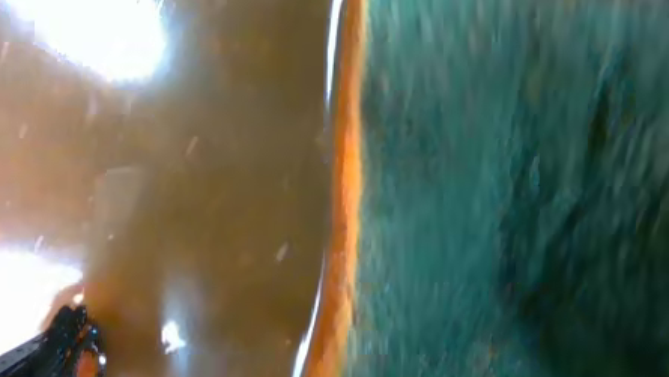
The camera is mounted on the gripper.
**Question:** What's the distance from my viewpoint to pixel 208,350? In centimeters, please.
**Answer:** 10.1 cm

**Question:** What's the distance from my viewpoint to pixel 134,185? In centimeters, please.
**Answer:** 9.1 cm

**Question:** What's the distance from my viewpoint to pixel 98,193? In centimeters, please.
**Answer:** 9.1 cm

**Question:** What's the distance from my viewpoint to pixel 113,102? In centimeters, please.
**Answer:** 8.7 cm

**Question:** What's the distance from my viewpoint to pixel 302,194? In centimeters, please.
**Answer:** 9.2 cm

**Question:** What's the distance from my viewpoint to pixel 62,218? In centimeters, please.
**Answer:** 9.2 cm

